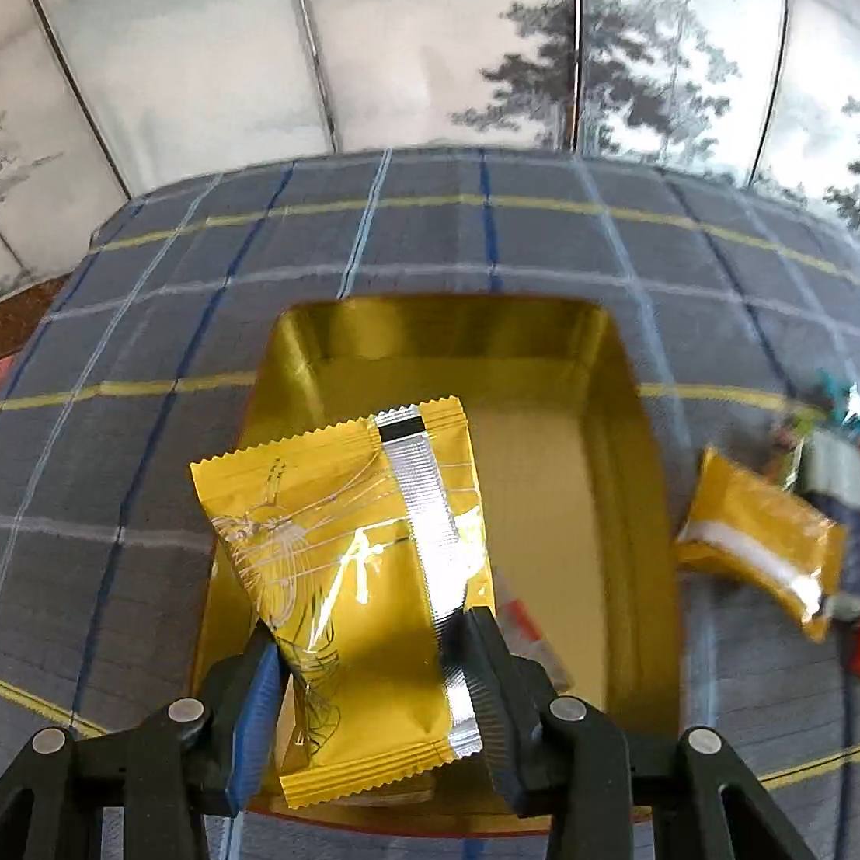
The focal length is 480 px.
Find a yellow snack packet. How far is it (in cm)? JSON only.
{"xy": [351, 527], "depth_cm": 10.8}
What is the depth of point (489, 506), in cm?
22.6
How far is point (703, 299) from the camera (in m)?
0.274
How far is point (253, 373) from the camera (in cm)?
28.6
